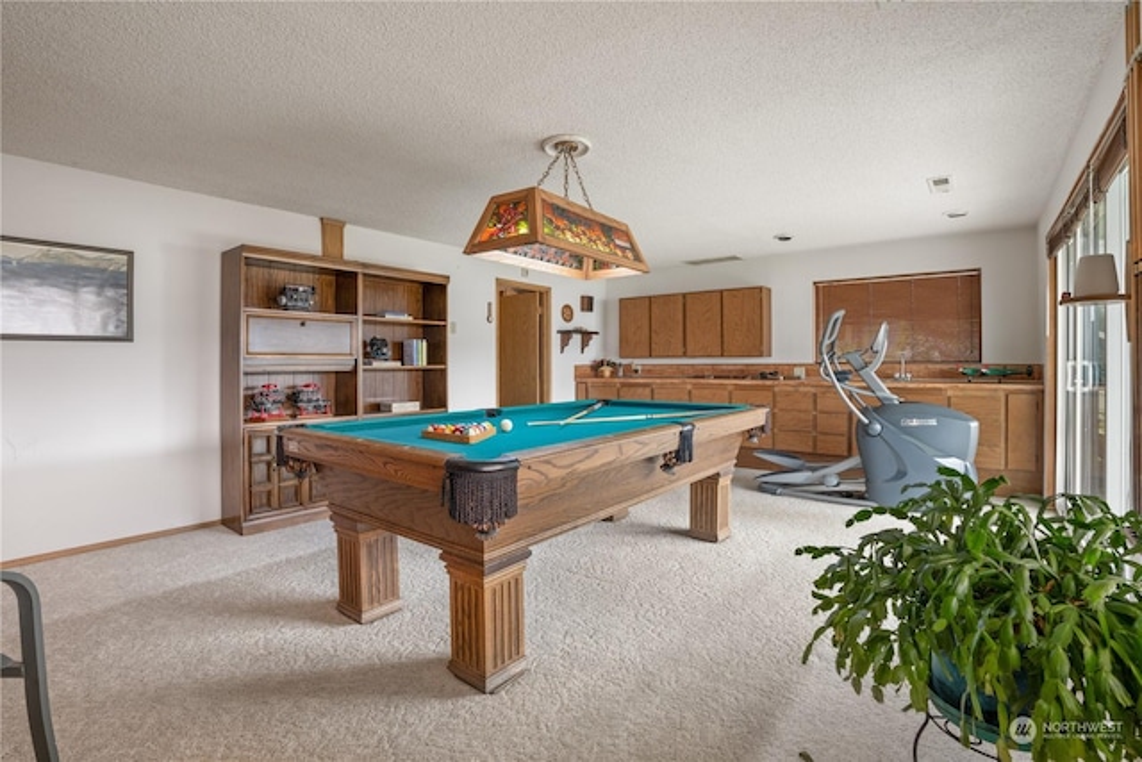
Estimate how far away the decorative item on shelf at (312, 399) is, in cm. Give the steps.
Endpoints: (287, 400), (331, 400)
Actual span ≈ 33.3 cm
Apparent span = 331 − 287 = 44 px
Focal length ≈ 560 px
Depth = focal length × actual span / apparent span = 560 × 33.3 / 44 = 423.8 cm
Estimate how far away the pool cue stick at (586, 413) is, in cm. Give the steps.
Endpoints: (563, 423), (605, 401)
Actual span ≈ 31.5 cm
Apparent span = √((605 − 563)² + (423 − 401)²) = 47 px
Depth = focal length × actual span / apparent span = 560 × 31.5 / 47 = 375.3 cm
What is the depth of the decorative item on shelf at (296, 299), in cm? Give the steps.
Endpoints: (277, 297), (316, 298)
Actual span ≈ 28.9 cm
Apparent span = √((316 − 277)² + (298 − 297)²) = 39 px
Depth = focal length × actual span / apparent span = 560 × 28.9 / 39 = 415.0 cm
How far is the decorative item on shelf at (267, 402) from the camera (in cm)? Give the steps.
Endpoints: (246, 412), (287, 412)
Actual span ≈ 29.5 cm
Apparent span = 287 − 246 = 41 px
Depth = focal length × actual span / apparent span = 560 × 29.5 / 41 = 402.9 cm
